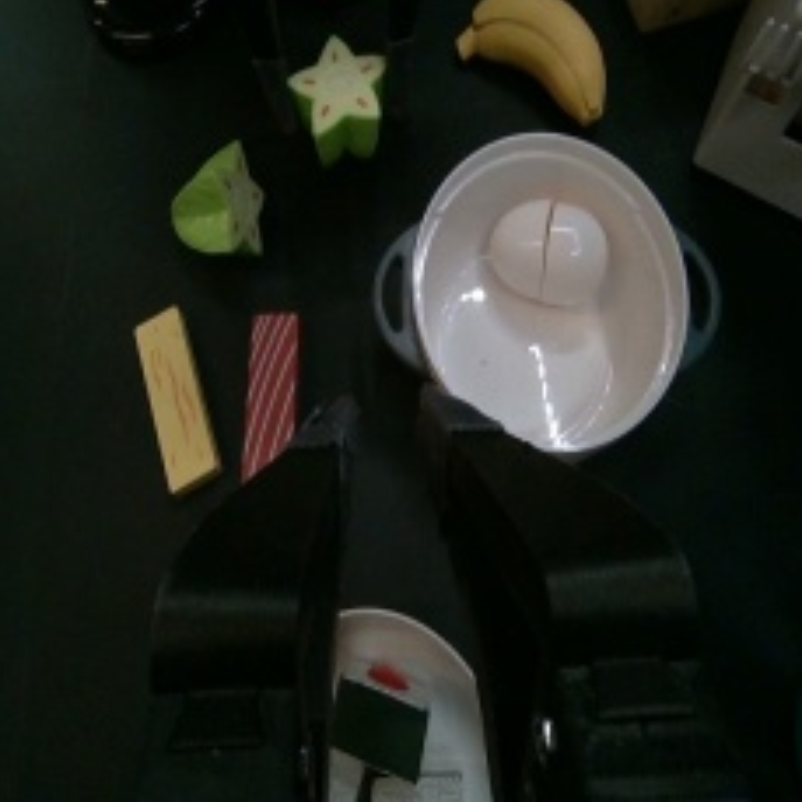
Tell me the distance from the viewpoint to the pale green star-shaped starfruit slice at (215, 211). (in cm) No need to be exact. ~29 centimeters
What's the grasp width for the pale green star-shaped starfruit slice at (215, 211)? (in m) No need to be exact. ~0.04 meters
